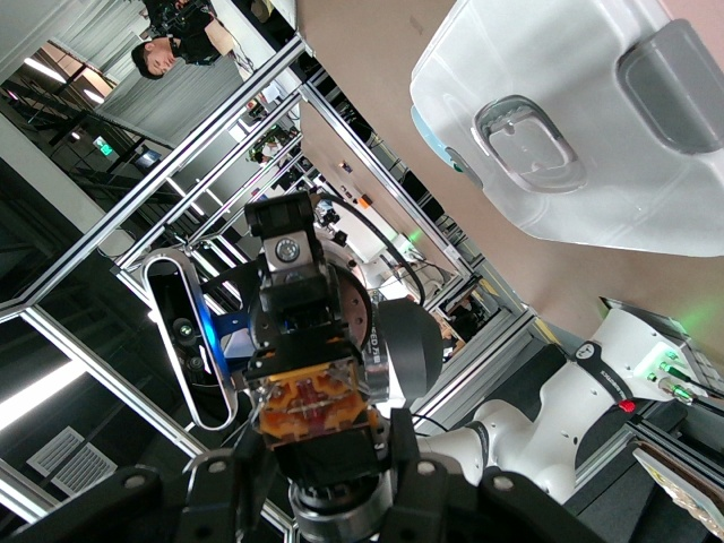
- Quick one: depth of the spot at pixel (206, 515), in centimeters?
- 9.2 cm
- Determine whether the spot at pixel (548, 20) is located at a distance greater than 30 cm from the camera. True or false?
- false
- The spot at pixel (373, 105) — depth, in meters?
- 1.207 m
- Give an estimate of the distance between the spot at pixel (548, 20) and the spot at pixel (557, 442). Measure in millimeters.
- 739 mm
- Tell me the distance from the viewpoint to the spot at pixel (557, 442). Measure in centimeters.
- 78.0 cm
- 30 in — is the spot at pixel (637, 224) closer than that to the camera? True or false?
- true
